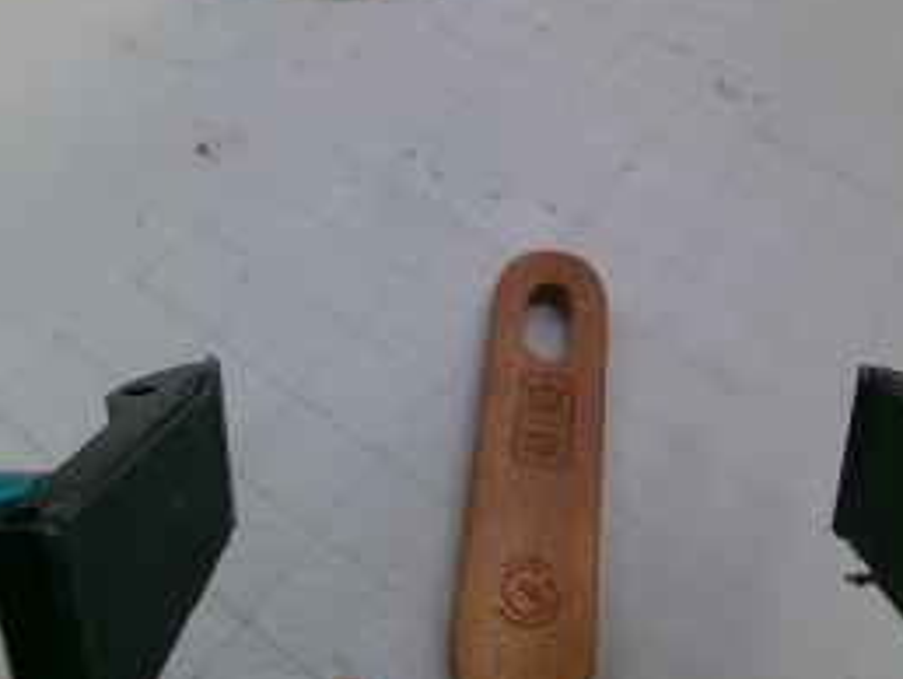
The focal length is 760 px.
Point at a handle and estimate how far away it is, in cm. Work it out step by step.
Position in the image: (530, 540)
Endpoints: (467, 517), (600, 528)
Size in pixels = sqrt((600 - 467)**2 + (528 - 517)**2) = 133 px
Physical size ~ 2.4 cm
Distance = focal length * physical size / size in pixels = 760 * 2.4 / 133 = 13.7 cm
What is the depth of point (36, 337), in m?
0.159
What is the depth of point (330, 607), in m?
0.133
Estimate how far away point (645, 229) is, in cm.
18.6
